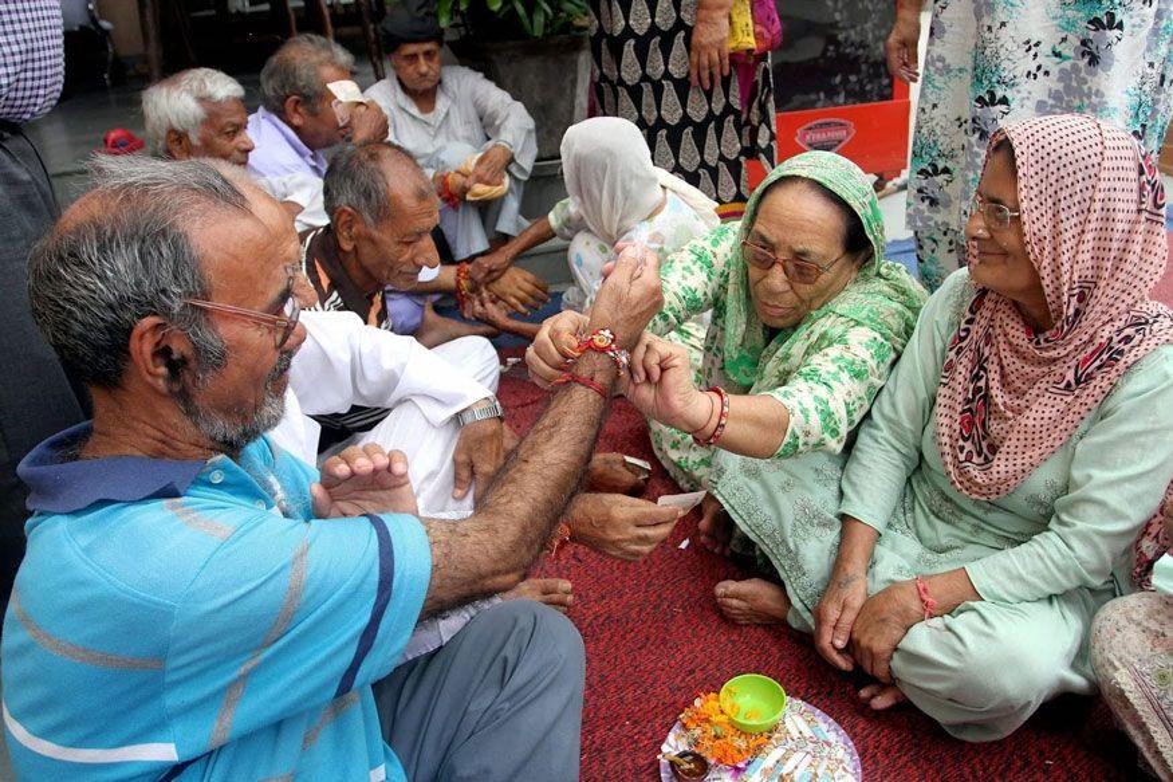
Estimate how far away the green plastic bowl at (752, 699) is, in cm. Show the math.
Endpoints: (719, 703), (787, 703)
True size ≈ 16.2 cm
Size in pixels = 787 - 719 = 68 px
Focal length ≈ 950 px
Depth = focal length · true size / size in pixels = 950 · 16.2 / 68 = 226.3 cm
